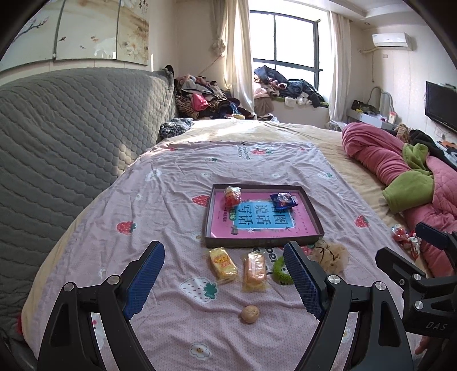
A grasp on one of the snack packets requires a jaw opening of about 1.7 inches.
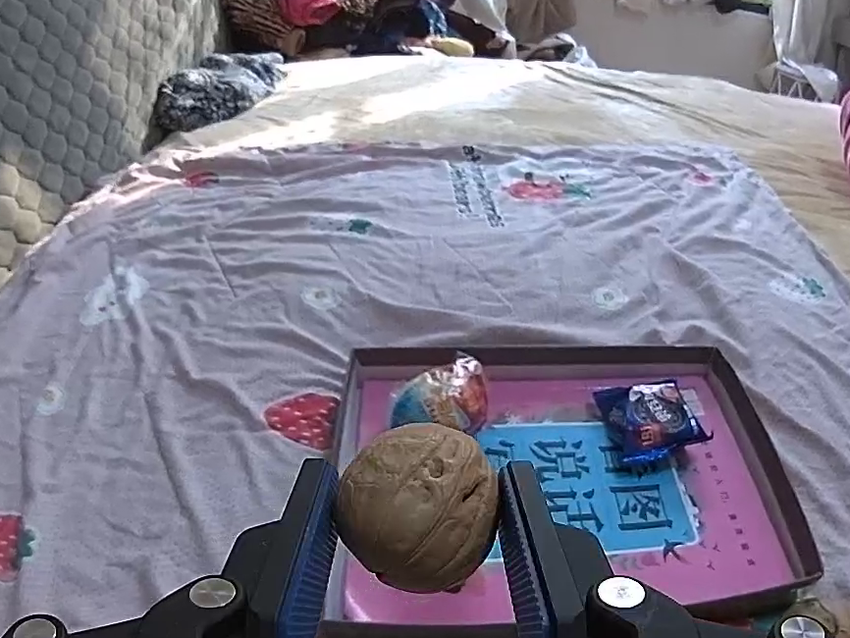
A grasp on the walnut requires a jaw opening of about 1.2 inches.
